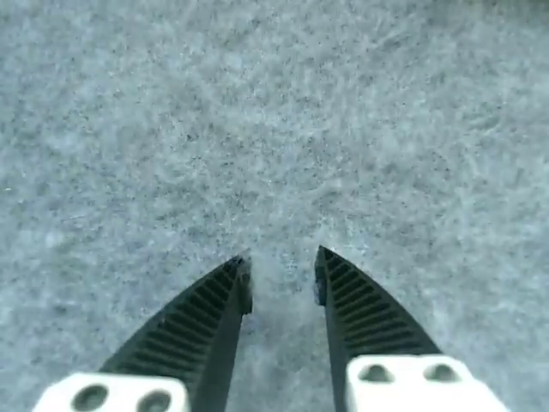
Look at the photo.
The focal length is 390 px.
The depth of the point at (187, 90) is 141mm.
The image puts the point at (434, 323) at a depth of 127mm.
The segment joining the point at (268, 92) and the point at (337, 115) has a length of 26mm.
The point at (268, 92) lies at roughly 139mm from the camera.
The point at (337, 115) is at a depth of 136mm.
